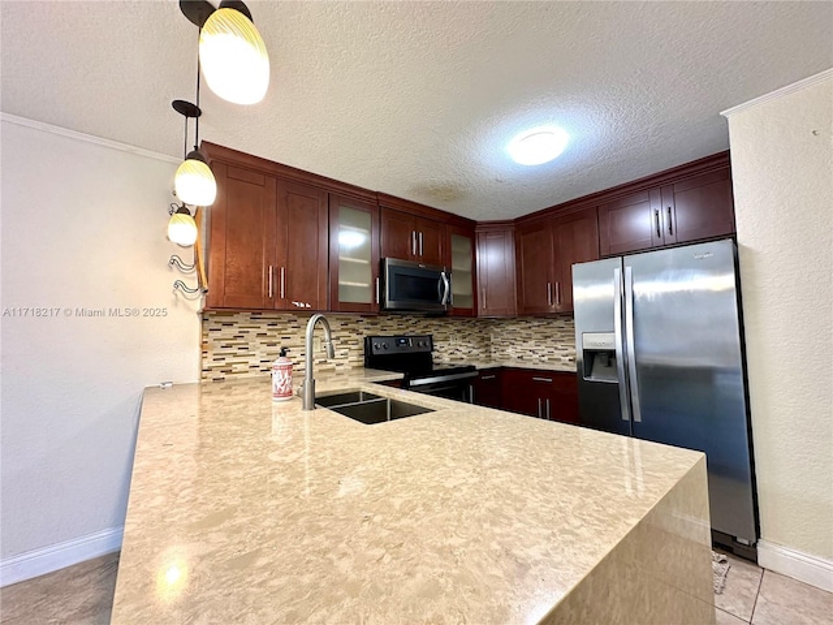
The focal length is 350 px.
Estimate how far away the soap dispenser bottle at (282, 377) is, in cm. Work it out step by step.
Opposite edges: (281, 346), (282, 400)
Actual size ≈ 22.8 cm
Apparent size = sqrt((282 - 281)^2 + (400 - 346)^2) = 54 px
Depth = focal length * actual size / apparent size = 350 * 22.8 / 54 = 147.8 cm
